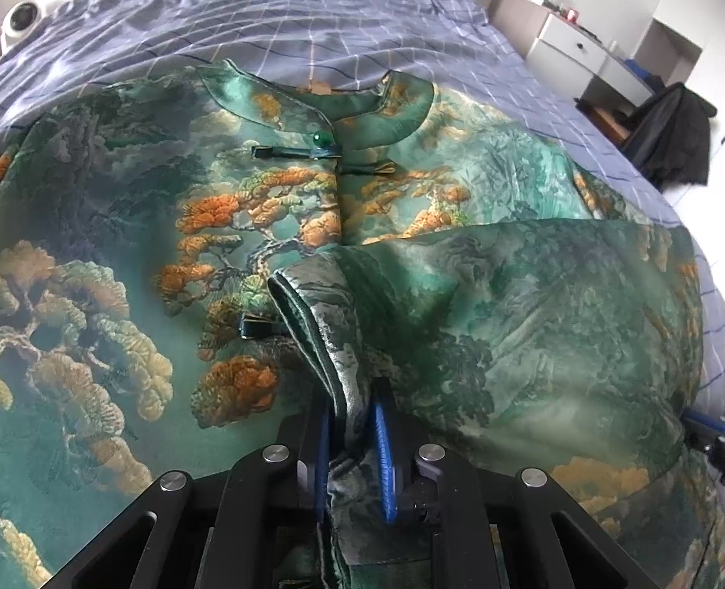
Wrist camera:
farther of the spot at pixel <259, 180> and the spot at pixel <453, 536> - The spot at pixel <259, 180>
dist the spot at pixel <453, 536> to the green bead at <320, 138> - 16.8 centimeters
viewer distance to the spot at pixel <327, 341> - 9.4 centimeters
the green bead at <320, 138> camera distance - 15.6 centimeters
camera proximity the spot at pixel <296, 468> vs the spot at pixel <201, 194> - The spot at pixel <296, 468>
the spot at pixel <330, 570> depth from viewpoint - 7.1 centimeters
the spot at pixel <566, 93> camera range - 118.6 centimeters
